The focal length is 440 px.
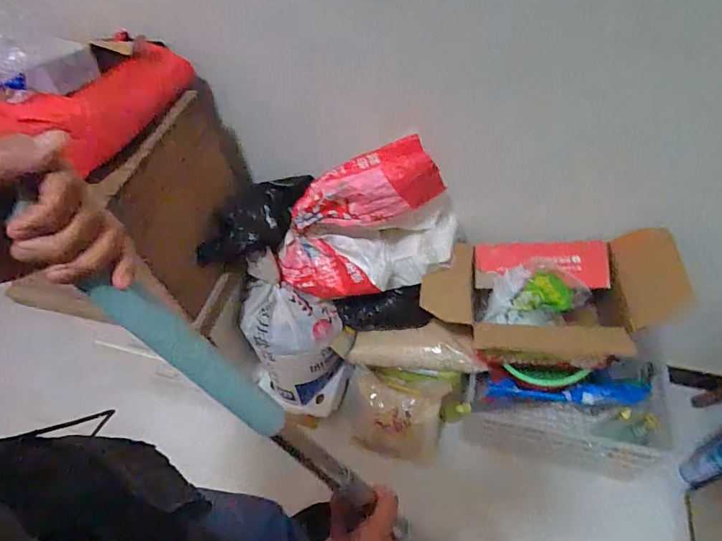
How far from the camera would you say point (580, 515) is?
109.5cm

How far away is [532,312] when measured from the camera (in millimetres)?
980

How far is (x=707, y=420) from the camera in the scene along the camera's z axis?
125.3 cm

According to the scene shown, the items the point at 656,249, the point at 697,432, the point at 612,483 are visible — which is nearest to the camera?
the point at 656,249

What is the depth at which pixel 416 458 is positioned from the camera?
1236 millimetres

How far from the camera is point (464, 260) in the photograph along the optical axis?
104.6 centimetres

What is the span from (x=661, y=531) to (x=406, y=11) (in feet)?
4.292

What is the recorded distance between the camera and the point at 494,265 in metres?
1.033

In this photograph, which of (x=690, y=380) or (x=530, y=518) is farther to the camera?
(x=690, y=380)

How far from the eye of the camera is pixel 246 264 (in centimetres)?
103.4

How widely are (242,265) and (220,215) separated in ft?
0.442

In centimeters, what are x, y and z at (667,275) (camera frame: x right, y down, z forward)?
(65.3, 1.1, 93.1)

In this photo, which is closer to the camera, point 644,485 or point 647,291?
point 647,291

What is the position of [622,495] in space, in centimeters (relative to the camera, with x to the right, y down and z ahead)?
(66.4, 57.1, 110.8)

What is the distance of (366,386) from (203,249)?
1.889 ft

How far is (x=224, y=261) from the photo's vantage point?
1014 millimetres

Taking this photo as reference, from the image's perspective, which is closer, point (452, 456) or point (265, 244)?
point (265, 244)

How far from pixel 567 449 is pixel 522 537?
0.832 feet

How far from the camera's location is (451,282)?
1068 millimetres

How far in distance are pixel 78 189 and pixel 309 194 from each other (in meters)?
0.701

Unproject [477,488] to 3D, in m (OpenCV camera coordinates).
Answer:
(0.318, 0.595, 1.188)

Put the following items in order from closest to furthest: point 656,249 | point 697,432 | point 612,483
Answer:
point 656,249 < point 612,483 < point 697,432

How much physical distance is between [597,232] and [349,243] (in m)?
0.661
